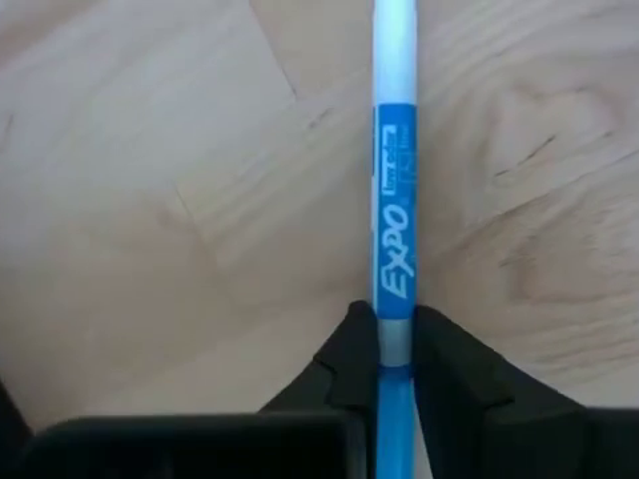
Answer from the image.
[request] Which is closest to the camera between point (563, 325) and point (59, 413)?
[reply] point (563, 325)
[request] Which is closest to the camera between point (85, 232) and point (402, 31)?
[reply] point (402, 31)
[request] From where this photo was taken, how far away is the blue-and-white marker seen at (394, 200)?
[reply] approx. 9.3 centimeters
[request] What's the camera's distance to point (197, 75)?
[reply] approx. 11.1 centimeters
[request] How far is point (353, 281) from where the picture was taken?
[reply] approx. 11.2 centimeters
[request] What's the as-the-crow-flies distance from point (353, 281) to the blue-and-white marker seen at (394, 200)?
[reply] approx. 2.9 centimeters
